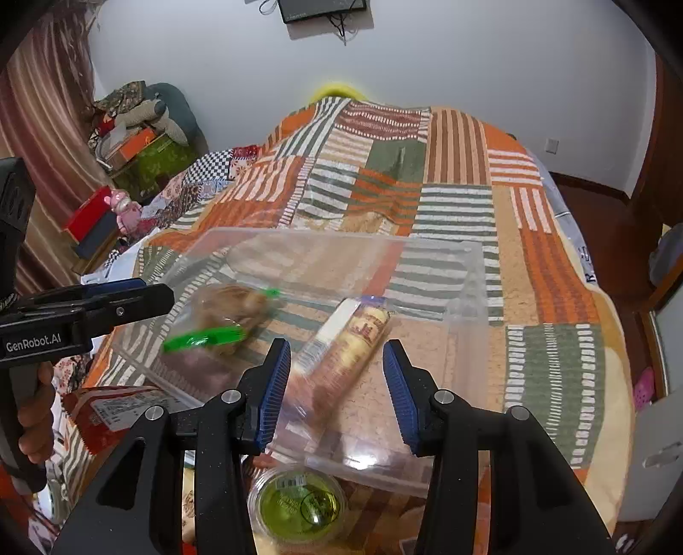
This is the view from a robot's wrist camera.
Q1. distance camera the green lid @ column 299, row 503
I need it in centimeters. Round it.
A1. 11cm

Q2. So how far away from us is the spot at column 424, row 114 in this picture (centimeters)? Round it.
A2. 50cm

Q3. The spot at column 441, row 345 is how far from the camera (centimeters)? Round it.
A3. 19cm

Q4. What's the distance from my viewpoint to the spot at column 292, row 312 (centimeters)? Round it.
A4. 24cm

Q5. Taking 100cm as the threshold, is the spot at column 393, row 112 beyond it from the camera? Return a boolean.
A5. false

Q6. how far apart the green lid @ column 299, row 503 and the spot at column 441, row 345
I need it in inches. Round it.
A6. 6in

